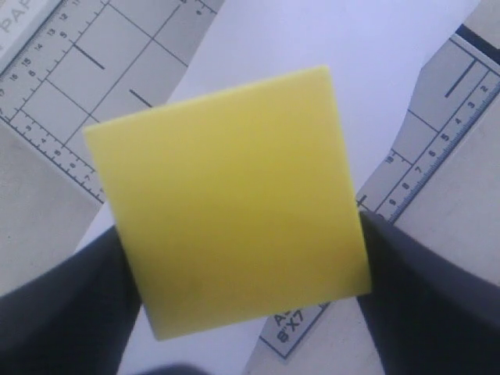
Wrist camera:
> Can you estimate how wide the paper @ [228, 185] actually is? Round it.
About 6 cm.
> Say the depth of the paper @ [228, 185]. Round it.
That's 10 cm.
